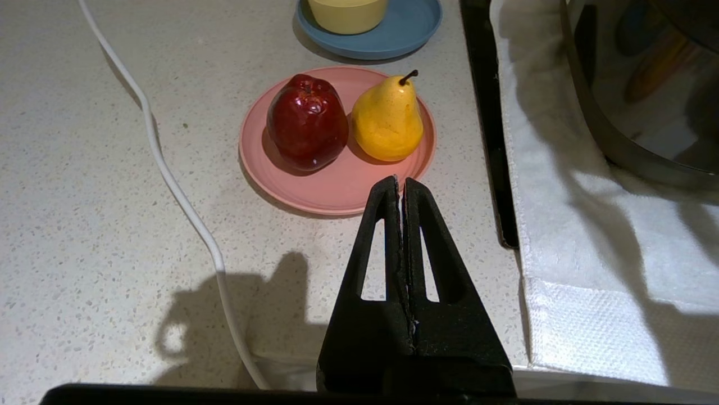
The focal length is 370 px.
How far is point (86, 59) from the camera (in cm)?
46.4
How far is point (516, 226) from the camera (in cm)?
33.5
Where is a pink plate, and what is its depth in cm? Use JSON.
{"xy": [328, 192], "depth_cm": 35.8}
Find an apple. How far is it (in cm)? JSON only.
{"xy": [308, 128], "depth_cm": 31.8}
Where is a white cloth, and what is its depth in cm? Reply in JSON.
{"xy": [620, 235], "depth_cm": 33.2}
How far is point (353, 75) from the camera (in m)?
0.435
